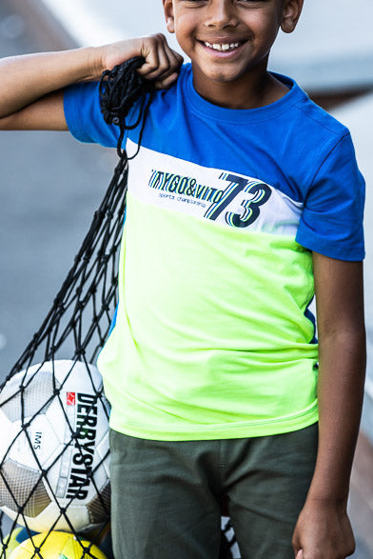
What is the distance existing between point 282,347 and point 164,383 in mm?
228

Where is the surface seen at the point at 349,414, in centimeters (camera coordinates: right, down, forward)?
(30, 25, 440)

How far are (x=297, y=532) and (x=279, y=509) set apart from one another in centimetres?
9

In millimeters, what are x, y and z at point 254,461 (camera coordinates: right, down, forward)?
(125, 335, 4461)

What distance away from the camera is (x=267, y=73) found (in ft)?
14.8

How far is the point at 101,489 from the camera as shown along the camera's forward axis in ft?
16.5

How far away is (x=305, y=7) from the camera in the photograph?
15.6 meters

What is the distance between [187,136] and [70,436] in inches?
33.2

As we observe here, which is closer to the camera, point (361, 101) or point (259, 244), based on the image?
point (259, 244)

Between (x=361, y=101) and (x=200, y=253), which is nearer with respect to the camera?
(x=200, y=253)

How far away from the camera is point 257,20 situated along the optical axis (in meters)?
4.26

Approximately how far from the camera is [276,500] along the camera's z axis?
4492mm

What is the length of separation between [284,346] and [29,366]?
3.09 feet

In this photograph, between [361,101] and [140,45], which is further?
[361,101]

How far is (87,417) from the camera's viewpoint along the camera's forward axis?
505 centimetres

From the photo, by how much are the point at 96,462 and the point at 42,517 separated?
7.3 inches

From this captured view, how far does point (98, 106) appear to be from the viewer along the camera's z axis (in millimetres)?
4711

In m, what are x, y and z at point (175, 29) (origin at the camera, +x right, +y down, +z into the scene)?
(-0.02, -0.46, 4.43)

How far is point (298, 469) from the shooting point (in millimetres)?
4469

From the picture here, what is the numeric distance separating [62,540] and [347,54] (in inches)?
340

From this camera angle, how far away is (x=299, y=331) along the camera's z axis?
179 inches
